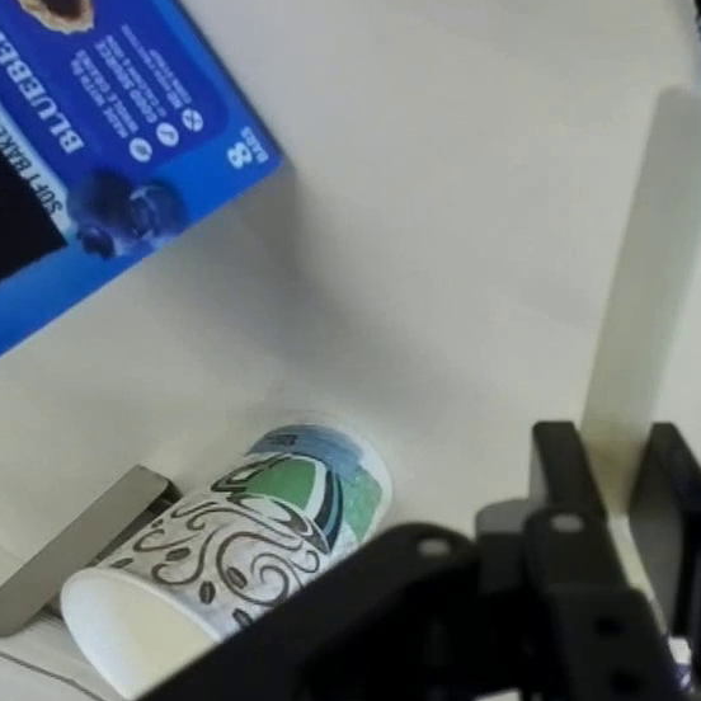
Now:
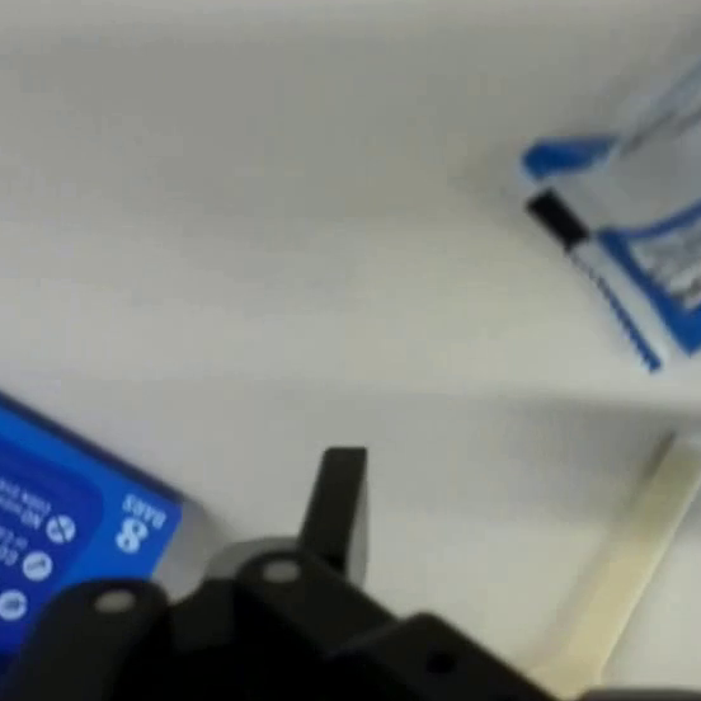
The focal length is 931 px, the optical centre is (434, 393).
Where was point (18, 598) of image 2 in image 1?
[146, 147]
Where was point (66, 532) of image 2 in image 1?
[195, 124]
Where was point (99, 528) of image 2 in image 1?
[219, 136]
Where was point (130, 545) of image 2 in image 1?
[236, 161]
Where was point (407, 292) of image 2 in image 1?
[558, 20]
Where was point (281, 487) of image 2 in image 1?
[369, 170]
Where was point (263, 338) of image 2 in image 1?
[427, 22]
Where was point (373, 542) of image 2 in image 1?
[417, 251]
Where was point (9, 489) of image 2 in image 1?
[166, 70]
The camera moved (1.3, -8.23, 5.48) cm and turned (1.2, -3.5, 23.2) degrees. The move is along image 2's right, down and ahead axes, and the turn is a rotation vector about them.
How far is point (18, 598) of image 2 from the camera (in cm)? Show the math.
In image 1: (146, 147)
Lens distortion: small
Without the rotation = (146, 147) rotated by (-1.2, 3.5, -23.2) degrees = (139, 291)
Parallax in y = 291 - 598 = -307 px
Pixels from centre = 291 - 393 = -102 px
Depth = (focal length * move down - pixels from centre * move ahead) / parallax = (931 * (-8.23) - (-102) * 5.48) / (-307) = (-7662.13 - (-558.96)) / (-307) = -7103.17 / (-307) = 23.1 cm
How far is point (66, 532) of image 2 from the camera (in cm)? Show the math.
In image 1: (195, 124)
Lens distortion: small
Without the rotation = (195, 124) rotated by (-1.2, 3.5, -23.2) degrees = (174, 251)
Parallax in y = 251 - 532 = -281 px
Pixels from centre = 251 - 393 = -142 px
Depth = (focal length * move down - pixels from centre * move ahead) / parallax = (931 * (-8.23) - (-142) * 5.48) / (-281) = (-7662.13 - (-778.16)) / (-281) = -6883.97 / (-281) = 24.5 cm
